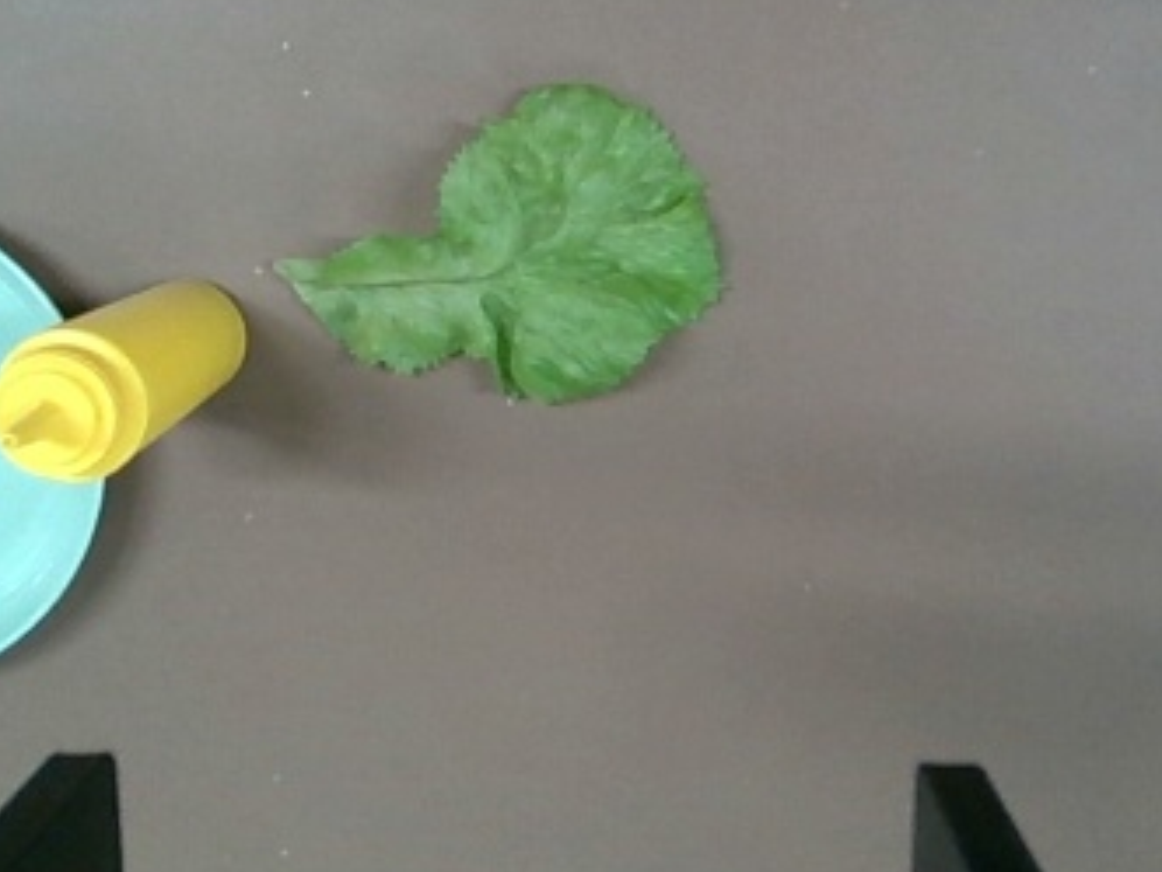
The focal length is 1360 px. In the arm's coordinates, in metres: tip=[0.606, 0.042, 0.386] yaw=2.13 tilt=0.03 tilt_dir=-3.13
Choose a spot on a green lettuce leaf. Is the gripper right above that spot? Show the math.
Green lettuce leaf: at (575, 250)
Spot straight below the gripper: (564, 362)
Error right in the picture ≈ 0.006 m
Error up in the picture ≈ 0.045 m
Picture right, in the arm's axes = (cos(yaw), sin(yaw)) = (cos(2.13), sin(2.13)) = (-0.531, 0.848)
Picture up, in the arm's axes = (-sin(yaw), cos(yaw)) = (-0.848, -0.531)
Move = error right × picture right + error up × picture up = 0.006 × (-0.531, 0.848) + 0.045 × (-0.848, -0.531) = (-0.041, -0.019) m
Target = tip + move = (0.606, 0.042) + (-0.041, -0.019) = (0.565, 0.023) m
Length of the move = √((-0.041)² + (-0.019)²) = 0.045 m
Lined up (within 0.02 m)? 0.045 ≥ 0.02, so no
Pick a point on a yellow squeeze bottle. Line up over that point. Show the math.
Yellow squeeze bottle: at (99, 383)
Spot straight below the gripper: (564, 362)
Error right in the picture ≈ -0.140 m
Error up in the picture ≈ 0.013 m
Picture right, in the arm's axes = (cos(yaw), sin(yaw)) = (cos(2.13), sin(2.13)) = (-0.531, 0.848)
Picture up, in the arm's axes = (-sin(yaw), cos(yaw)) = (-0.848, -0.531)
Move = error right × picture right + error up × picture up = -0.140 × (-0.531, 0.848) + 0.013 × (-0.848, -0.531) = (0.063, -0.126) m
Target = tip + move = (0.606, 0.042) + (0.063, -0.126) = (0.669, -0.084) m
Length of the move = √(0.063² + (-0.126)²) = 0.141 m
Lined up to begin with (within 0.02 m)? 0.141 ≥ 0.02, so no
